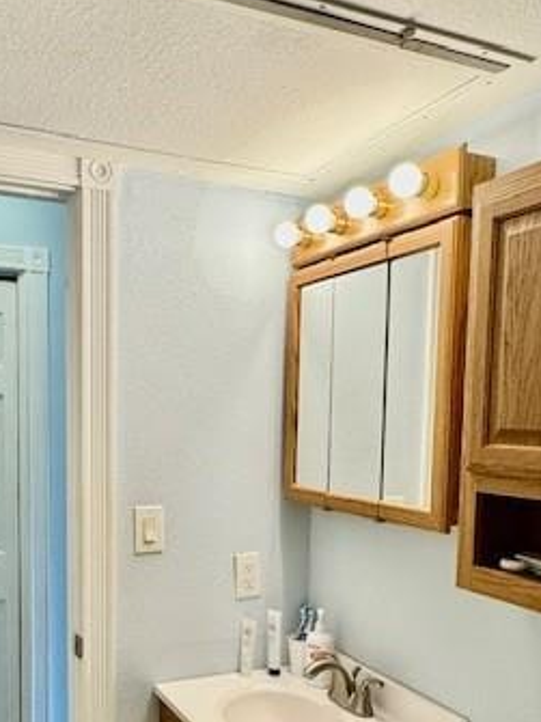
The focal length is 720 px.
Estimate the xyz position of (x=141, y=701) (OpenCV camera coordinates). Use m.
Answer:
(-0.34, 0.91, 1.78)

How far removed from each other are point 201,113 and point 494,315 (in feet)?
2.50

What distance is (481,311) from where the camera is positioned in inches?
52.3

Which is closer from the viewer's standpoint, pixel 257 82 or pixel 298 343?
pixel 257 82

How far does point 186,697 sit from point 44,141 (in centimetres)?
140

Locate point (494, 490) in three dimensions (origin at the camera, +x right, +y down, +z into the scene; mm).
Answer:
(385, 228, 1269)

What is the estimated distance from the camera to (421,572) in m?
1.67

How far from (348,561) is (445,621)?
0.37 metres

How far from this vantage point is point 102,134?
1.73m

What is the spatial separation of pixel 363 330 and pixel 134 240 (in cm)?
62

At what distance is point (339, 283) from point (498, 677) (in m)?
0.98

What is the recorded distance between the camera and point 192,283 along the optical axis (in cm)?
195

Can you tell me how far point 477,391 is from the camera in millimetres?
1313

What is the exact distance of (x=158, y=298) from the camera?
1.89 meters

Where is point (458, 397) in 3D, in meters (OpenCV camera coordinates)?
(0.37, 0.08, 1.48)

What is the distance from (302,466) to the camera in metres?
1.95

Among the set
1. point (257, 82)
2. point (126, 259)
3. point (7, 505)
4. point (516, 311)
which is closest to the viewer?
point (516, 311)

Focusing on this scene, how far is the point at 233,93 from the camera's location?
154 cm

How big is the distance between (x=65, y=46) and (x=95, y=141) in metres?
0.44

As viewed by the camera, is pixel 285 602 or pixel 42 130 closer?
pixel 42 130

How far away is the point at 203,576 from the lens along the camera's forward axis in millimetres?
1897

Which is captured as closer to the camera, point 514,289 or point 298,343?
point 514,289

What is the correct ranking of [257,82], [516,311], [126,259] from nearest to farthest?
[516,311], [257,82], [126,259]
